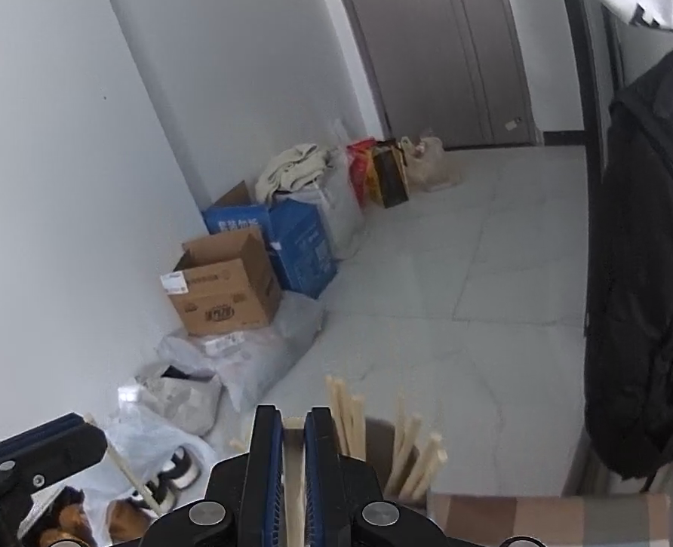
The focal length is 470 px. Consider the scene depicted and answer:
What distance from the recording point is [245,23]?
5.362 ft

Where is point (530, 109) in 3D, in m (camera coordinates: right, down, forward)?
(1.020, -0.857, 2.176)

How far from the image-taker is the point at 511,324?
1.194 metres

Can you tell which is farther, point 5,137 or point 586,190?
point 586,190

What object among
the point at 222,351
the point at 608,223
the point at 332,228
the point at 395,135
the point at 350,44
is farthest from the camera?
the point at 395,135

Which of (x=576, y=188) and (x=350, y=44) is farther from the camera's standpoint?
(x=350, y=44)

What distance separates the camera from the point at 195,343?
1.255m

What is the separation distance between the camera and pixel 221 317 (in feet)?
4.106

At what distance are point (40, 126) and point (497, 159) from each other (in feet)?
6.533

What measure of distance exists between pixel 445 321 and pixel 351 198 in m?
0.664

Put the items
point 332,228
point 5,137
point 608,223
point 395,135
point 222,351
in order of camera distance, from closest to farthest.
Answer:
point 608,223, point 5,137, point 222,351, point 332,228, point 395,135

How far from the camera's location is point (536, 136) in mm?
2240

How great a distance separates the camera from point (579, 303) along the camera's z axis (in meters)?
1.175

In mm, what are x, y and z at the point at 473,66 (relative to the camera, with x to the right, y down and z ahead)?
(725, -1076, 2173)

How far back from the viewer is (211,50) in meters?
1.478

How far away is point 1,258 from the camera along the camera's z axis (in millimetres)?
856

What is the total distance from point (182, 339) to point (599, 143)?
3.768 feet

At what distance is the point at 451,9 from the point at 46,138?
77.43 inches

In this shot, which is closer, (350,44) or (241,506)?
(241,506)

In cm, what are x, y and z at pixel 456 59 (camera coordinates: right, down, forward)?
(64.1, -111.4, 218.4)

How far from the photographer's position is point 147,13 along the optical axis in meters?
1.210

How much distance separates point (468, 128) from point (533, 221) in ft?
3.260

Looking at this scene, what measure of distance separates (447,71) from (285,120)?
3.215 feet
